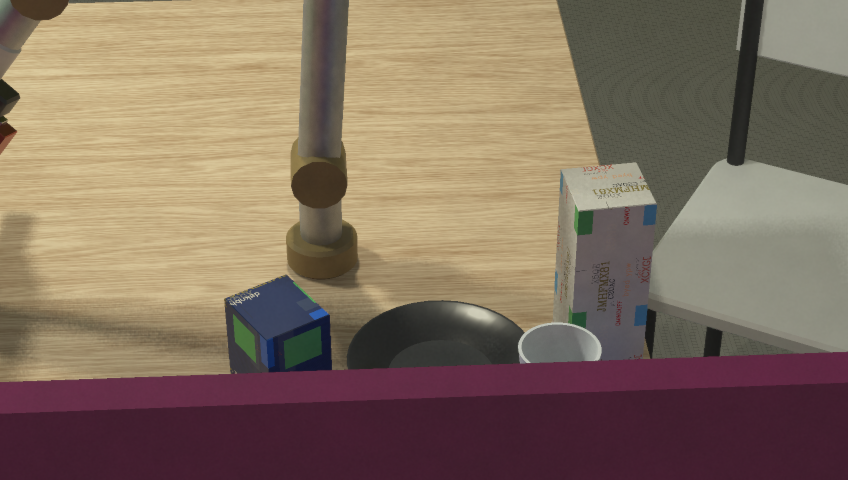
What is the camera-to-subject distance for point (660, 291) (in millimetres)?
2464

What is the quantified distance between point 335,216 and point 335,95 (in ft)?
0.470

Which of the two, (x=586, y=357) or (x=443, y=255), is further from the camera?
(x=443, y=255)

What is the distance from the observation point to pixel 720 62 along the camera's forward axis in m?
3.957

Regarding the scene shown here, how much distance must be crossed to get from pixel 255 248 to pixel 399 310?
20.9cm

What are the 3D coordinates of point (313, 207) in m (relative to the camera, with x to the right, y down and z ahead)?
(-0.111, -0.033, 1.714)

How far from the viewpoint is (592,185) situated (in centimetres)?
155.8

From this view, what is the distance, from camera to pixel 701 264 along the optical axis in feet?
8.261

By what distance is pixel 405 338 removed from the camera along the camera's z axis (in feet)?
5.474

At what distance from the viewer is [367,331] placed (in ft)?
5.433

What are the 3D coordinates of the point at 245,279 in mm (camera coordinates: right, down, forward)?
(-184, 41, 1763)

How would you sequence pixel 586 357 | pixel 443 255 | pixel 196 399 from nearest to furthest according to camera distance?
pixel 196 399
pixel 586 357
pixel 443 255

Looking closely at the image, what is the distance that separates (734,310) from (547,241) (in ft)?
2.263

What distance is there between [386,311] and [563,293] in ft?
0.590

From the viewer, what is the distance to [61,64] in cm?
213.4

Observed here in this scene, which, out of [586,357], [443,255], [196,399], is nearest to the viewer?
[196,399]

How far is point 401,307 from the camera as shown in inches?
66.28

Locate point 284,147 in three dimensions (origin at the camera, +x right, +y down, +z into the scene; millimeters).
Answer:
(-161, -107, 1973)

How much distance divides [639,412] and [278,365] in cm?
84.3

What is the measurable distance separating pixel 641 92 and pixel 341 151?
220.9cm

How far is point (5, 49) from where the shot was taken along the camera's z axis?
1.618m
